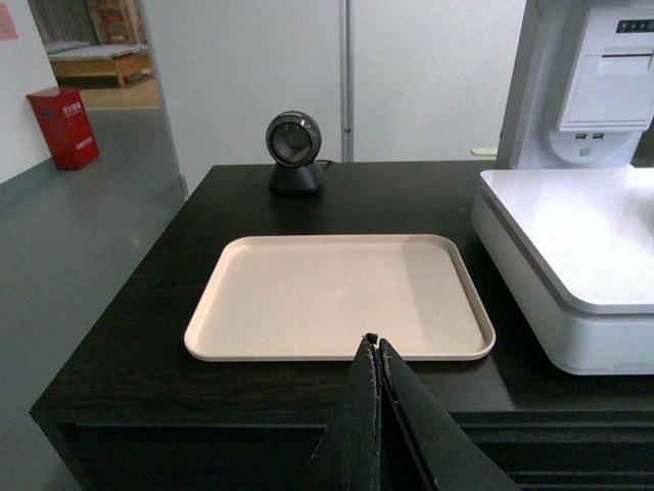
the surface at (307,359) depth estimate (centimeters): 38.1
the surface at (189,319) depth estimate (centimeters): 44.2
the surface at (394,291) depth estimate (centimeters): 46.9
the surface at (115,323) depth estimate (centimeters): 43.8
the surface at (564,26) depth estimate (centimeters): 51.4
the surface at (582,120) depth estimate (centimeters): 54.9
